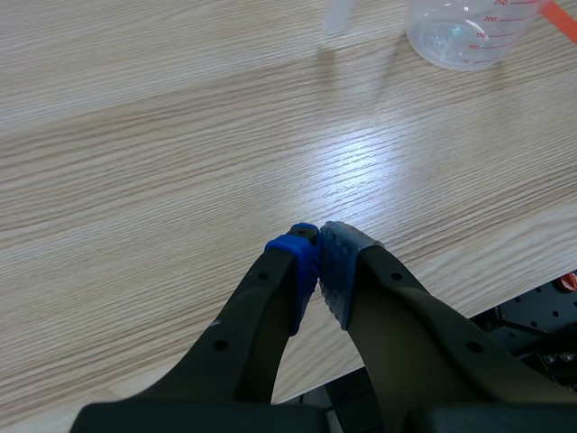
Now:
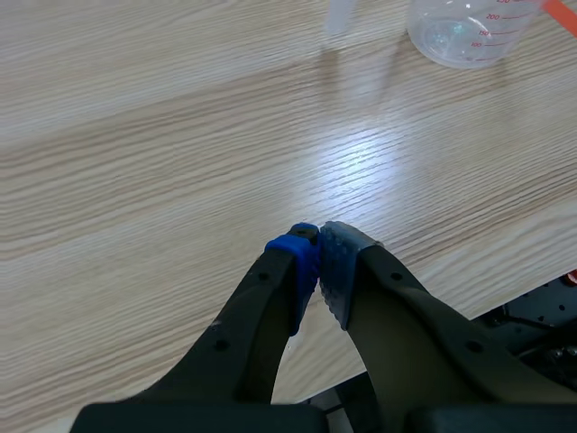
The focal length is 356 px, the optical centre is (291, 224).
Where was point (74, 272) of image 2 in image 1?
[62, 265]
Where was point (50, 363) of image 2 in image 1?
[35, 356]
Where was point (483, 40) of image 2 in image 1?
[481, 42]
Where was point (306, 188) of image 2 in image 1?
[299, 185]
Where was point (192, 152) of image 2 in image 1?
[186, 147]
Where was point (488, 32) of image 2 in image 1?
[485, 35]
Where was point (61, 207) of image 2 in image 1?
[52, 198]
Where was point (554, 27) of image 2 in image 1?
[552, 32]
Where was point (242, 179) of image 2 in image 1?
[235, 176]
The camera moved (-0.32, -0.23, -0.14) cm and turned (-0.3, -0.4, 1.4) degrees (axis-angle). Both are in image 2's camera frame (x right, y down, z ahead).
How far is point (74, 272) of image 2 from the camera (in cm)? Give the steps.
Match in image 1: (62, 265)
Lens distortion: small
Corrected for the turn = (62, 265) rotated by (0.3, 0.4, -1.4) degrees = (67, 268)
Disparity in x = 67 - 74 = -7 px, too small to triangulate
Depth by eye ~ 18.6 cm
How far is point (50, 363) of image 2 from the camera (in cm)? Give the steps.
Match in image 1: (35, 356)
Lens distortion: small
Corrected for the turn = (35, 356) rotated by (0.3, 0.4, -1.4) degrees = (42, 359)
Disparity in x = 42 - 50 = -8 px, too small to triangulate
Depth by eye ~ 16.7 cm
